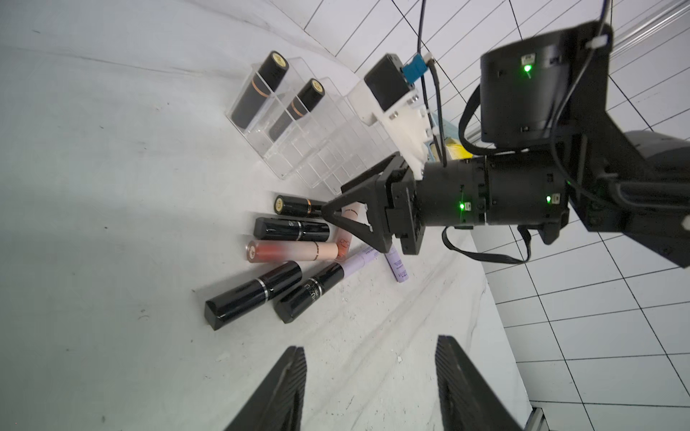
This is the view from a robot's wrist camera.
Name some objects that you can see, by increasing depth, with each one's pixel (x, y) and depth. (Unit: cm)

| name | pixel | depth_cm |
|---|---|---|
| black lipstick tube | [220, 310] | 16.3 |
| black lipstick tube | [267, 79] | 21.1 |

